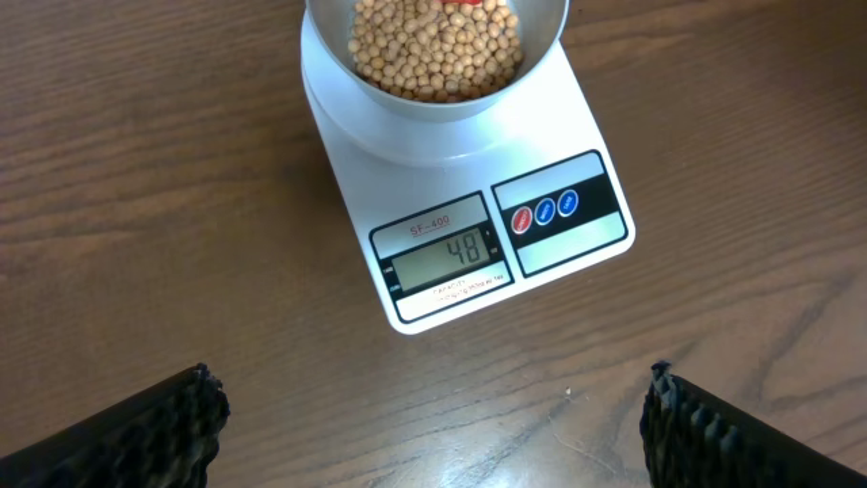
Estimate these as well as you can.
Does the ray from the fingers go within 2.8 cm of the grey display at (447, 258)? Reply YES or NO.

NO

Tell me how far into the scene the grey display at (447, 258) sits, measured from the camera.

~24.8 cm

